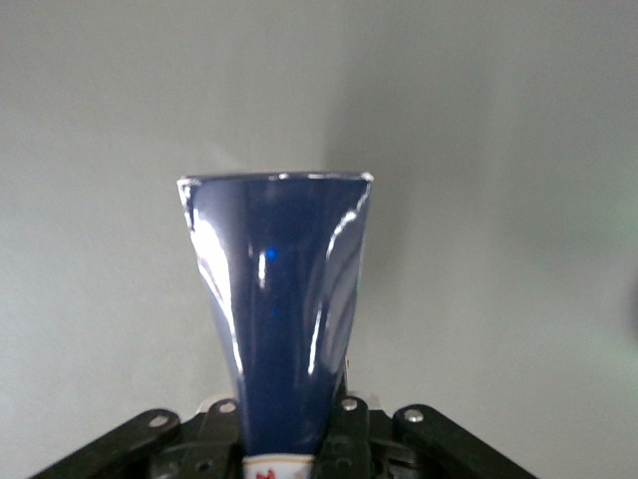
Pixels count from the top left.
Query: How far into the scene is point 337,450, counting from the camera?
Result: Approximately 8.9 centimeters
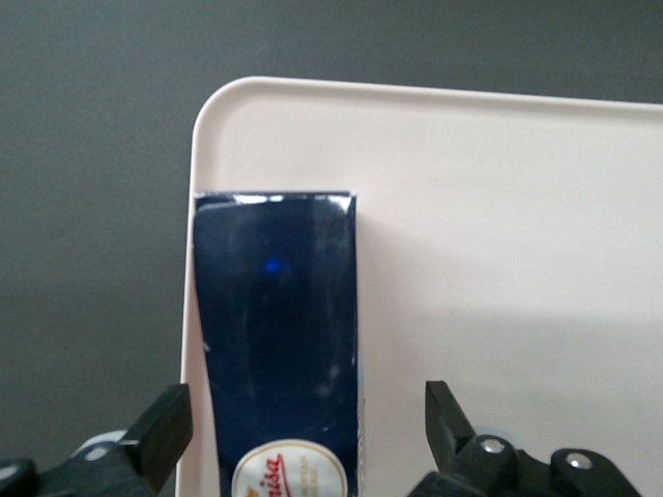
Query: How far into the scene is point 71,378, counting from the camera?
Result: Approximately 23.4 centimeters
